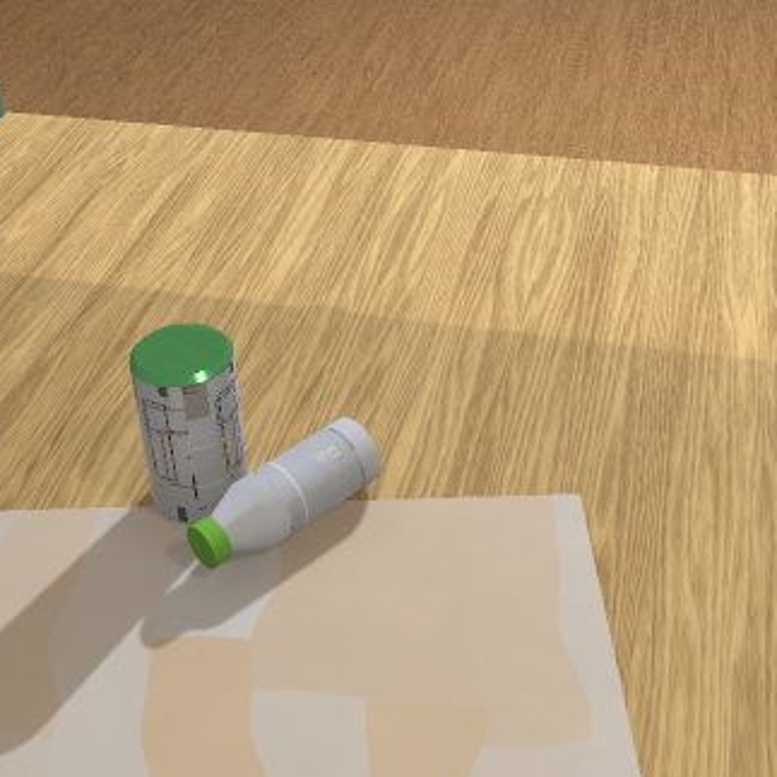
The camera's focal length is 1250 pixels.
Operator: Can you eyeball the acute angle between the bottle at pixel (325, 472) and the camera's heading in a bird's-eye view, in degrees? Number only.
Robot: 47
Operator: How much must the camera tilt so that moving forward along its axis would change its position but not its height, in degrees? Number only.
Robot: 38
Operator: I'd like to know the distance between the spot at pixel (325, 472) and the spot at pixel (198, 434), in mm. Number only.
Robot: 87
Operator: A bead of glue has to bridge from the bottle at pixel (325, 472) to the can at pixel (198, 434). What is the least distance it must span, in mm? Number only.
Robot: 6
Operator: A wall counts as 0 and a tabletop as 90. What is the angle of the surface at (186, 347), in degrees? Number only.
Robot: 90
